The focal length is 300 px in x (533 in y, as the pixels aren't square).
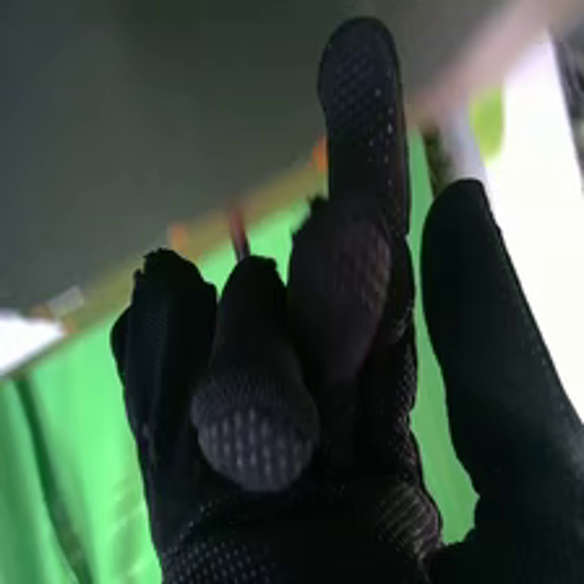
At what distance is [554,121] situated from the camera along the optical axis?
2.498 meters

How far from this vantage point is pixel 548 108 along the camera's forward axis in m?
2.498

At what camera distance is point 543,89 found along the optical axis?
2.498 metres

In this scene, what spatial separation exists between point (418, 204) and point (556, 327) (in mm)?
1929

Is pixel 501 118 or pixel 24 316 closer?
pixel 24 316

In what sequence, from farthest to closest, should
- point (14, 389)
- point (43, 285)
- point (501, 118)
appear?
point (501, 118) > point (14, 389) > point (43, 285)

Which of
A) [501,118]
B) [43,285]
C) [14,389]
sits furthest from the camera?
[501,118]

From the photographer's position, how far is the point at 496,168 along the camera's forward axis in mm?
2417

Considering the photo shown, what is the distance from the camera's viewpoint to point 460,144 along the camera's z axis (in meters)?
2.363

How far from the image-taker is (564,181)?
2.470 meters

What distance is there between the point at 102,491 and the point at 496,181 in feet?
9.476

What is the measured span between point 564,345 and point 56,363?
10.977 ft

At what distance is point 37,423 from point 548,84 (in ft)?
12.070

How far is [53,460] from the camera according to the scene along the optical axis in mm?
1104

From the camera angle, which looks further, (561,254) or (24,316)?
(561,254)

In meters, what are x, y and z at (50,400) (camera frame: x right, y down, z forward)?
(-0.931, 0.236, 1.113)

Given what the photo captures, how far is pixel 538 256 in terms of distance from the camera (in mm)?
2414

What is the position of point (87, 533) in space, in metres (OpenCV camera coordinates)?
(-0.785, 0.517, 1.103)

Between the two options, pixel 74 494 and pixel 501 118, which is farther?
pixel 501 118

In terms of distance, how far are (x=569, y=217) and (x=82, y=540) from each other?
11.473 feet

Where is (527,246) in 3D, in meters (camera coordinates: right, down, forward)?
(1.928, -0.204, 2.414)

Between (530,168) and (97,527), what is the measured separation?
3235 mm

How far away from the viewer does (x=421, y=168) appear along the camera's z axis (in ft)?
4.420
